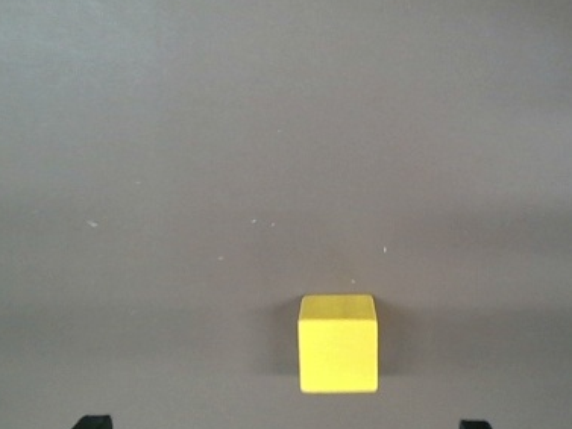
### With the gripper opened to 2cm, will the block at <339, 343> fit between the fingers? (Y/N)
N

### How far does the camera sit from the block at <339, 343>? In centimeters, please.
36.4cm

